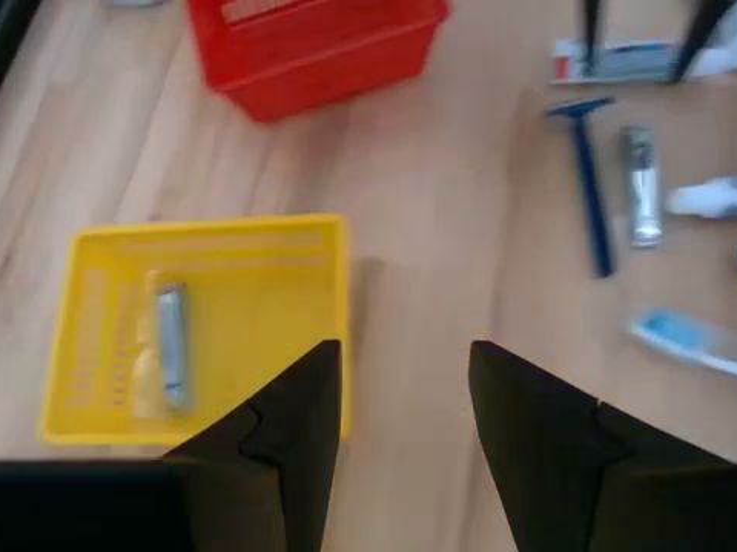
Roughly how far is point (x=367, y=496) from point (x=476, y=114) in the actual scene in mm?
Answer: around 248mm
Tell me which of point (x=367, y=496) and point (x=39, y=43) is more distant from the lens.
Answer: point (x=39, y=43)
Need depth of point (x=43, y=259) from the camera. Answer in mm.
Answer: around 329mm
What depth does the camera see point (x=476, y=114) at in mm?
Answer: around 333mm
